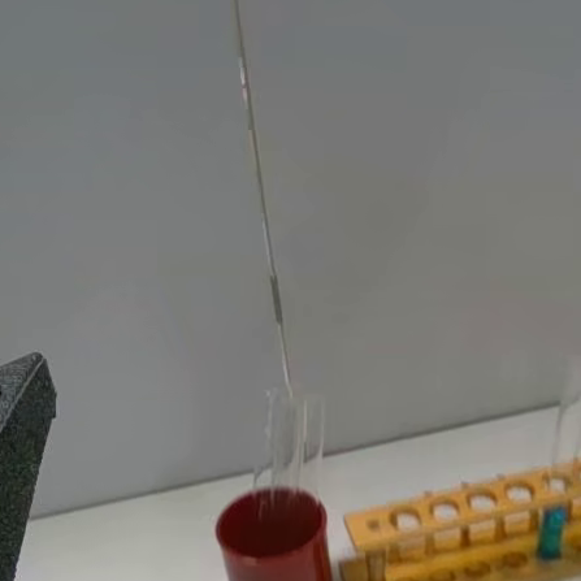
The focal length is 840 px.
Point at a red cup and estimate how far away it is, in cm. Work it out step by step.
Location: (268, 529)
Edge pixels: (227, 567), (328, 558)
Size in the image = sqrt((328 - 227)**2 + (567 - 558)**2) = 101 px
Real size ~ 7.1 cm
Depth = focal length * real size / size in the image = 840 * 7.1 / 101 = 59.0 cm
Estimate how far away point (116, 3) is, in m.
0.570
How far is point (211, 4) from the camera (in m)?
0.583
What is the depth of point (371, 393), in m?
0.782
